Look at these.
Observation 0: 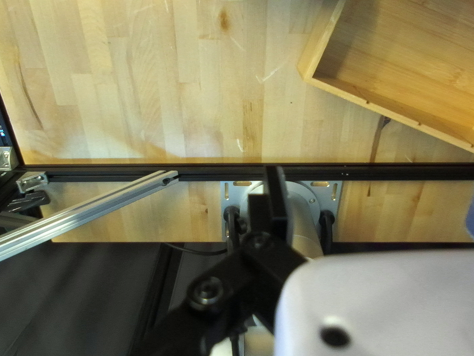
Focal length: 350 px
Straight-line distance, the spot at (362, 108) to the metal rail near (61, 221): 412 mm.
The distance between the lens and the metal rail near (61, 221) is 414 mm.
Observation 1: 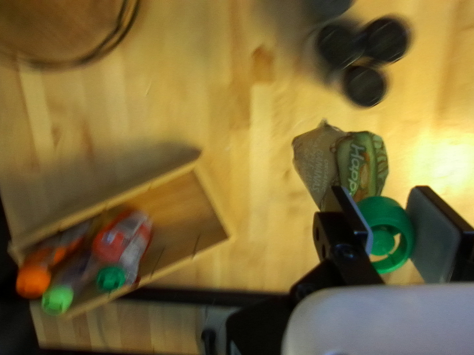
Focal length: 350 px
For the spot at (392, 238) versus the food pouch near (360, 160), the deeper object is the food pouch near (360, 160).
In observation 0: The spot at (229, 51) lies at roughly 435 mm from the camera.
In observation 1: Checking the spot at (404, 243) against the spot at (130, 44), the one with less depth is the spot at (404, 243).
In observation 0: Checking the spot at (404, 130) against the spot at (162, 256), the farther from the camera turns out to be the spot at (162, 256).
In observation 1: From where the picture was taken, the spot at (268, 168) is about 490 mm away.
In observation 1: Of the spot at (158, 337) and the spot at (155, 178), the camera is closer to the spot at (155, 178).
